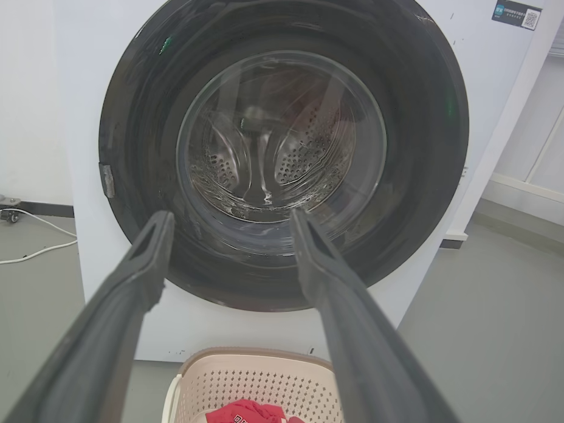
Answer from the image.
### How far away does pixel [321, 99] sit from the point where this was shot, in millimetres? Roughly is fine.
436 mm

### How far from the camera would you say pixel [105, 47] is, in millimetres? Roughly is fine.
330 mm

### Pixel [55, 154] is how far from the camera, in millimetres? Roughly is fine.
905 mm

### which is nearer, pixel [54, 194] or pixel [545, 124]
pixel [54, 194]

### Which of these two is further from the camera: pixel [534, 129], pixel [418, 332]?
pixel [534, 129]

